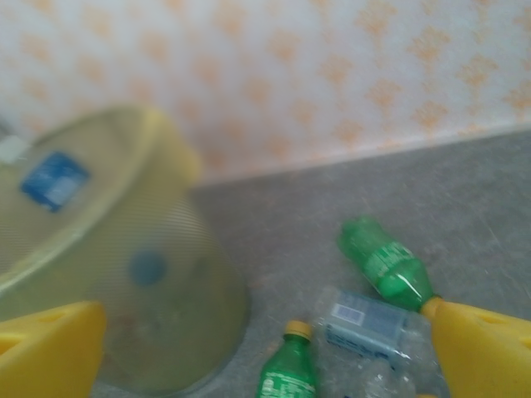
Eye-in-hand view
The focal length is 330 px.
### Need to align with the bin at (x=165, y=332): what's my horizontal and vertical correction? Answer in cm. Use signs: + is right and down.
-10.2, 18.7

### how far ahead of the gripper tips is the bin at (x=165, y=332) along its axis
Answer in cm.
15.9

